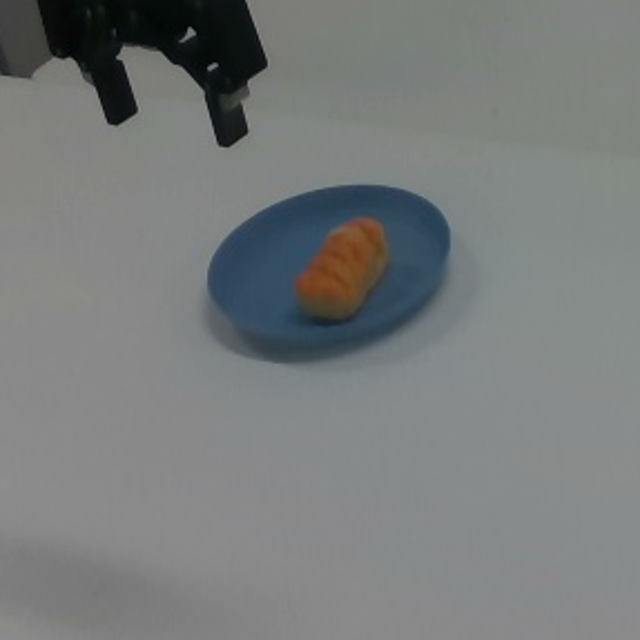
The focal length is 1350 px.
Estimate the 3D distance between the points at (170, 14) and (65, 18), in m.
0.095
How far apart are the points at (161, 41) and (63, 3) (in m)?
0.083
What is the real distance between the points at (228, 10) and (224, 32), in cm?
1.3
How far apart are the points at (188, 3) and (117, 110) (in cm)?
12.0
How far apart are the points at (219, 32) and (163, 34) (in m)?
0.040
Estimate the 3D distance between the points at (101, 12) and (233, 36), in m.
0.085
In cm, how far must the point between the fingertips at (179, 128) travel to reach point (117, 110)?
4.5
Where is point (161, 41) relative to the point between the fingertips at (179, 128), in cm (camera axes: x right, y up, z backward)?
0.5, 4.6, 6.3
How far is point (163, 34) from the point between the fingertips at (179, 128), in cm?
8.3
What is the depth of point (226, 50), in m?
0.760
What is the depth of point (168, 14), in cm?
77.0
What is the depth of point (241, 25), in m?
0.769
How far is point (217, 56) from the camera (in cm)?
76.6
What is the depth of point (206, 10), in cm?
75.0
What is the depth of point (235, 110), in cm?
79.7
